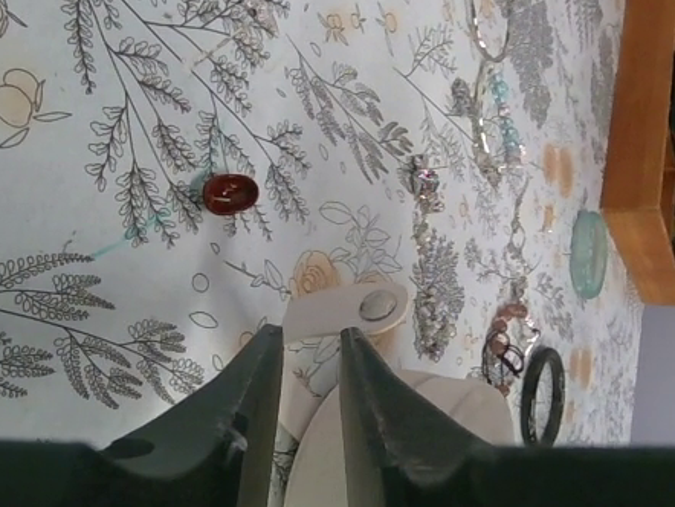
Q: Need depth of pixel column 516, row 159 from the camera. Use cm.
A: 37.6cm.
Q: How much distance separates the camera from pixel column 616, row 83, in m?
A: 0.602m.
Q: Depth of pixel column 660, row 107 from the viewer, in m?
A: 0.565m.
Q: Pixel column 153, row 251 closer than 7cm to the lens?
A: No.
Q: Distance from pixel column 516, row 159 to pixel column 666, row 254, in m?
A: 0.329m.
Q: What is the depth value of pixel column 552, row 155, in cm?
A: 44.1cm.
